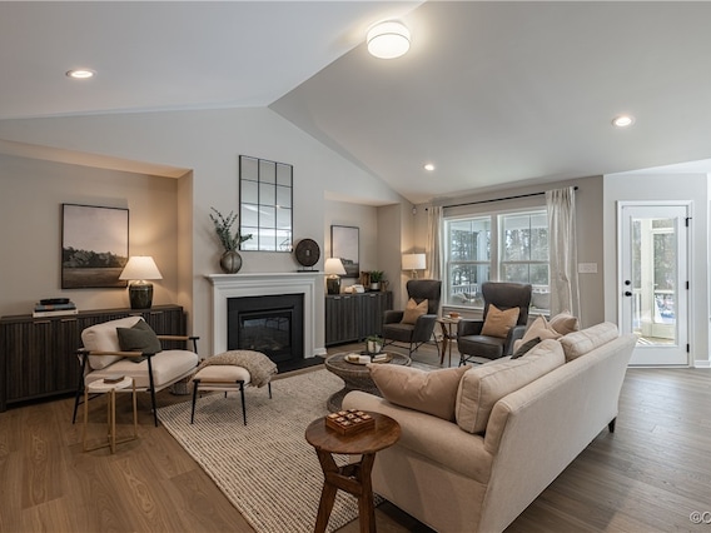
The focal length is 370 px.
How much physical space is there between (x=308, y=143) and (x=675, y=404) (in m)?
5.24

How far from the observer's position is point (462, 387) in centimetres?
164

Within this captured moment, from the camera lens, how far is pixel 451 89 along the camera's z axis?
3.81 metres

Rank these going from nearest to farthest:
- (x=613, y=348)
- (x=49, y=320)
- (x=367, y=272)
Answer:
1. (x=613, y=348)
2. (x=49, y=320)
3. (x=367, y=272)

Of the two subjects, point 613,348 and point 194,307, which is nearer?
point 613,348

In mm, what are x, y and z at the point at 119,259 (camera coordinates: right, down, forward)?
(-2718, -80, 4420)

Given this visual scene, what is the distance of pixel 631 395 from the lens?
370cm

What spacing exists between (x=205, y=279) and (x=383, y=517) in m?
3.40

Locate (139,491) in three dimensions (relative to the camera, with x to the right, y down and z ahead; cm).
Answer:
(-126, 132, 224)

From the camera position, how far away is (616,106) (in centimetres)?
355

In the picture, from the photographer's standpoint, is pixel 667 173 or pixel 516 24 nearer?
pixel 516 24

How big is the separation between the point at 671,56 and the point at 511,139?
1684mm

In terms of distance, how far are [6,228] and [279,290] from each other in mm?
2812

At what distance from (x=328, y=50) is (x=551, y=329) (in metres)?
2.93

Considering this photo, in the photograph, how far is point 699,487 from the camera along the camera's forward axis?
2184mm

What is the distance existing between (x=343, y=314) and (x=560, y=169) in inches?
148

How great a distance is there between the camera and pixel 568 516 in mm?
1951

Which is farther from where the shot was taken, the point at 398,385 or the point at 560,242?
the point at 560,242

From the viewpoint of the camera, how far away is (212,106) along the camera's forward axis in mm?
4435

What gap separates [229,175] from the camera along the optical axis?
186 inches

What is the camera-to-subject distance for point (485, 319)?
4.81 m

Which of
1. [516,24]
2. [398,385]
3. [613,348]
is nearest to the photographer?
[398,385]

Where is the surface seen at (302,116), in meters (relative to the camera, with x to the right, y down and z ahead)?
(-0.70, -1.99, 5.00)
